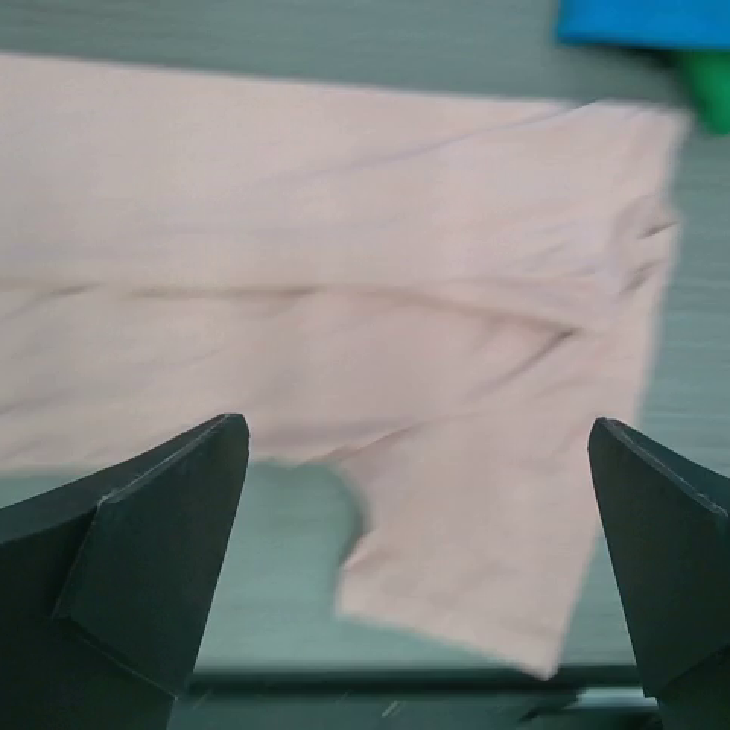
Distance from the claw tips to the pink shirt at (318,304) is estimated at 30.0 cm.
